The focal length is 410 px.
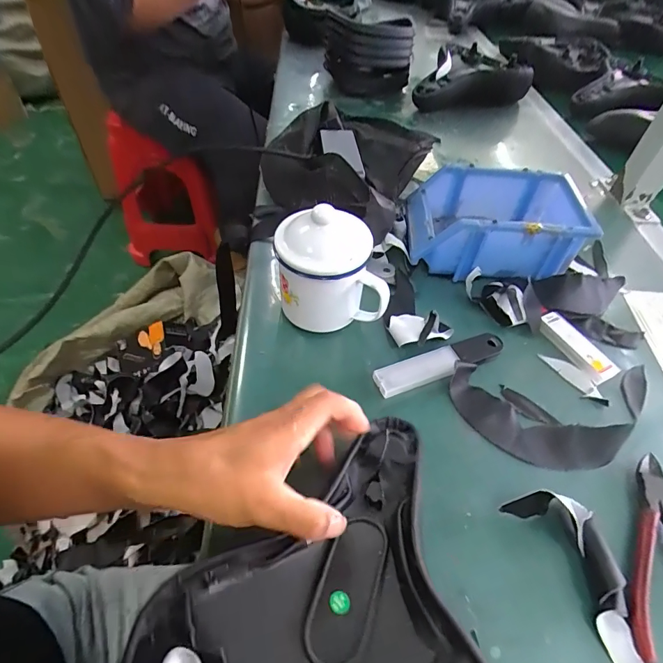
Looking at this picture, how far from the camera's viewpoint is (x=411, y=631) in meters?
0.208

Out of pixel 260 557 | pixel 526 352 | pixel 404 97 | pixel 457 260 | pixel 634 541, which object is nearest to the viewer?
pixel 260 557

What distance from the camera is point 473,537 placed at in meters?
0.290

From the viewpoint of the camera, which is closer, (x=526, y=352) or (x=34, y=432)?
(x=34, y=432)

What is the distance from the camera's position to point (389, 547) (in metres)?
0.241

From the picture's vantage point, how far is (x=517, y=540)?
289mm

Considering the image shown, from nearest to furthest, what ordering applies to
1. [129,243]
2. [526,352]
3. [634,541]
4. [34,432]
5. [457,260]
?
[34,432], [634,541], [526,352], [457,260], [129,243]

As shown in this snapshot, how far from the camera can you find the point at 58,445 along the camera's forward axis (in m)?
0.240

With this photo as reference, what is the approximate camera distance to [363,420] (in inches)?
11.42

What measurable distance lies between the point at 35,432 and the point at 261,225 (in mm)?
333

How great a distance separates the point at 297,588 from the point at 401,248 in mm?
351

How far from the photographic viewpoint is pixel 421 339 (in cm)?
38.6

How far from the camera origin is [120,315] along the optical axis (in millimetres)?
878

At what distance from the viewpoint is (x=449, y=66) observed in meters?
0.838

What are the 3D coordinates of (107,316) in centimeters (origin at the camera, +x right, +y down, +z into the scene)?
(-47.3, -3.2, 87.4)

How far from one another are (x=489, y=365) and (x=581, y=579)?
173 millimetres

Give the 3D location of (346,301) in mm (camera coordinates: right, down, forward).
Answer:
(14, -27, 374)

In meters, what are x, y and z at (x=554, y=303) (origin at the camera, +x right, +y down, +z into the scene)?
(0.229, -0.028, 0.426)

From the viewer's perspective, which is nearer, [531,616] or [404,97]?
[531,616]

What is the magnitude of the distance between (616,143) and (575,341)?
582 millimetres

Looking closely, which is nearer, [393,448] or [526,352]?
[393,448]

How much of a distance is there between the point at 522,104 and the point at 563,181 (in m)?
0.476

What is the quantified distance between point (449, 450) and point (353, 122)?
0.588 m
